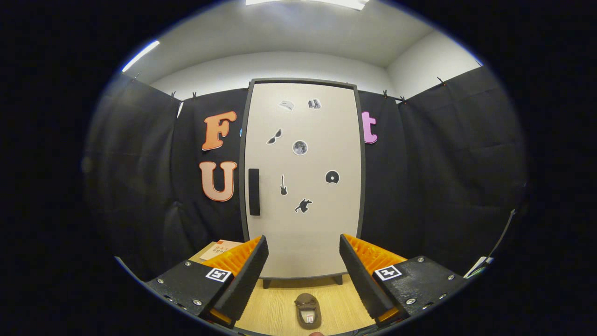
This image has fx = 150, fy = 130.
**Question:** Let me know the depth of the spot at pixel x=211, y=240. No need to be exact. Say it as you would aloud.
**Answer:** thirty-six inches

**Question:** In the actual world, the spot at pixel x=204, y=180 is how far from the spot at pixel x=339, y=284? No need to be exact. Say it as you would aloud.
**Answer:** forty-one inches

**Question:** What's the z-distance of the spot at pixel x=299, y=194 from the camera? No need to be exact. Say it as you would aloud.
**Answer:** sixteen inches

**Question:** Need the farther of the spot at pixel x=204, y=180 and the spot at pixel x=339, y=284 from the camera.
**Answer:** the spot at pixel x=204, y=180

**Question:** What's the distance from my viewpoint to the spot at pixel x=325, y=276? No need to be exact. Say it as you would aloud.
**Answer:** seventeen inches

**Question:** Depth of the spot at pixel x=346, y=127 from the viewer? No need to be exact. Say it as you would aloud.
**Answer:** seventeen inches

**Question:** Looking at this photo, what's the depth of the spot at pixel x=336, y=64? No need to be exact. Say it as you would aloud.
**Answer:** forty inches

